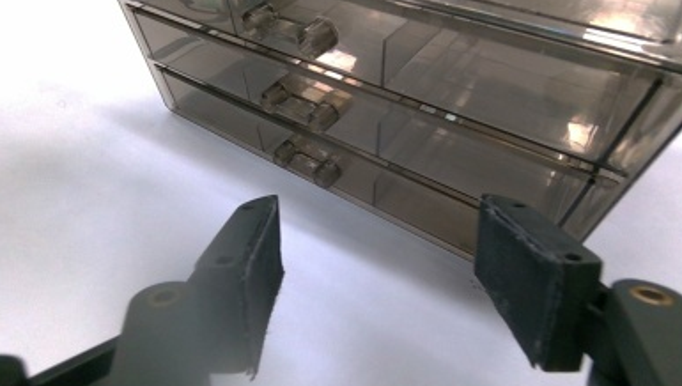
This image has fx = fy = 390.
<question>Depth comparison between the spot at [80, 275] and the spot at [259, 208]: which is farther?
A) the spot at [259, 208]
B) the spot at [80, 275]</question>
<answer>B</answer>
<question>Depth comparison between the spot at [277, 128] and the spot at [514, 153]: which is farther?
A) the spot at [514, 153]
B) the spot at [277, 128]</question>
<answer>B</answer>
<question>Depth comparison between the spot at [590, 229] and the spot at [155, 149]: which is farther?
A) the spot at [590, 229]
B) the spot at [155, 149]</question>
<answer>B</answer>
<question>What depth would a depth sensor at the camera report for the spot at [197, 156]?
A) 8.6 inches
B) 15.4 inches
C) 27.5 inches
D) 49.1 inches</question>
<answer>A</answer>
<question>Can you measure the spot at [514, 153] to the spot at [197, 156]?
A) 6.6 inches
B) 20.6 inches
C) 11.7 inches</question>
<answer>A</answer>
